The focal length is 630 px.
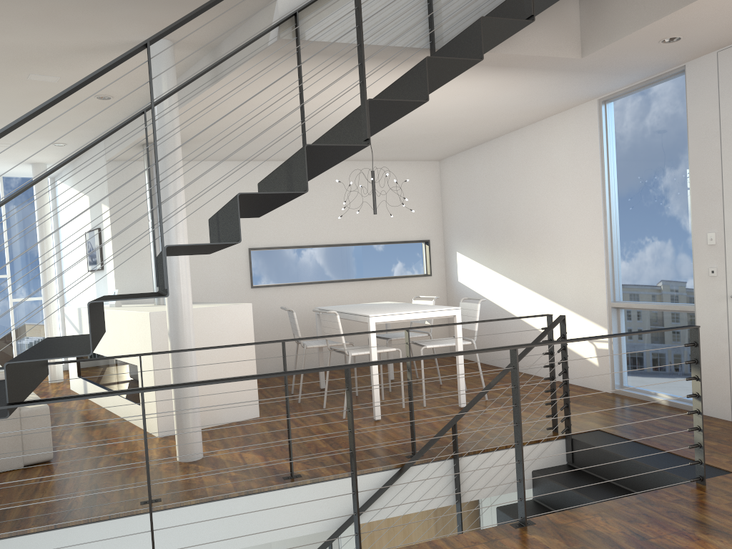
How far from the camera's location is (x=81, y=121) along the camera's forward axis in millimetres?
5238

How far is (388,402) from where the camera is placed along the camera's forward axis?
4.90m

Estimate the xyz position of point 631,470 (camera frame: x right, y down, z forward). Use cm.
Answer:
(135, 92, 323)

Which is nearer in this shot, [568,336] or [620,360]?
[620,360]

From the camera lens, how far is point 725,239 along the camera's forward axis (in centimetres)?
376

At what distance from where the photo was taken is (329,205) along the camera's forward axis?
6690 mm

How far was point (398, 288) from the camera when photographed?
6.97 m

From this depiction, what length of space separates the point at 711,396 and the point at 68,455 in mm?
4003

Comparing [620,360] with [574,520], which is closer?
[574,520]

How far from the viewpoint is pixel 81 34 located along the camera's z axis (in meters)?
3.43

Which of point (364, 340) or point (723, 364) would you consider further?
point (364, 340)

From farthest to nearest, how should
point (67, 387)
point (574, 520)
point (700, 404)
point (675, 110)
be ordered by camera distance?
point (67, 387), point (675, 110), point (700, 404), point (574, 520)

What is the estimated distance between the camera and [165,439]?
418 cm

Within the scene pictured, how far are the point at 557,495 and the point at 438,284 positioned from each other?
3894mm

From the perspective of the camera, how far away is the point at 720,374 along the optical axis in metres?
3.85

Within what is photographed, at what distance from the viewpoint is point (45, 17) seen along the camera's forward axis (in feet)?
10.4

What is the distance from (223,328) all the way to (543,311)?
2730mm

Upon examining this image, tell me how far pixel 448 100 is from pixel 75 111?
288 cm

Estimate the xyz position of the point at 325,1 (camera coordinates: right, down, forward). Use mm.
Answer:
(-203, -1454, 3186)

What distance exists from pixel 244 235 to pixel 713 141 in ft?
13.8

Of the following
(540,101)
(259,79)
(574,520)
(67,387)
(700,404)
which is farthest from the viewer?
(67,387)

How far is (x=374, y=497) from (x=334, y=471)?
245 mm

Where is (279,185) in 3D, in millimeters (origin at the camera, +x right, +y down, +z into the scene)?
(-358, -438, 2631)
